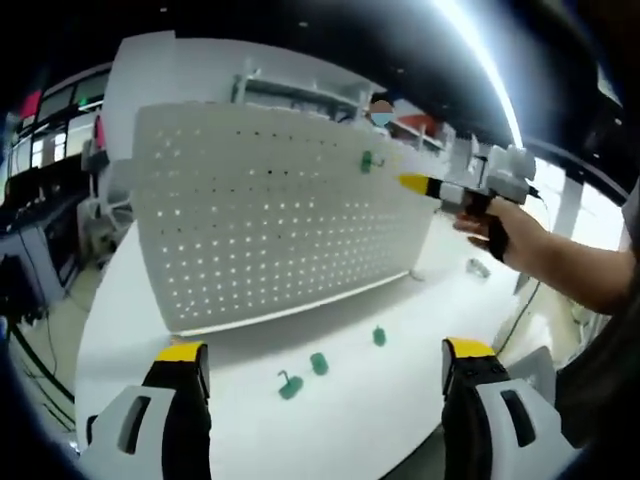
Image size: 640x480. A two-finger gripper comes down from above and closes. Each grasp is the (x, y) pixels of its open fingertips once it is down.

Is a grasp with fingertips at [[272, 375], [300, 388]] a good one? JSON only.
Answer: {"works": true}

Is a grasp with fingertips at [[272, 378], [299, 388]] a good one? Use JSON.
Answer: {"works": true}

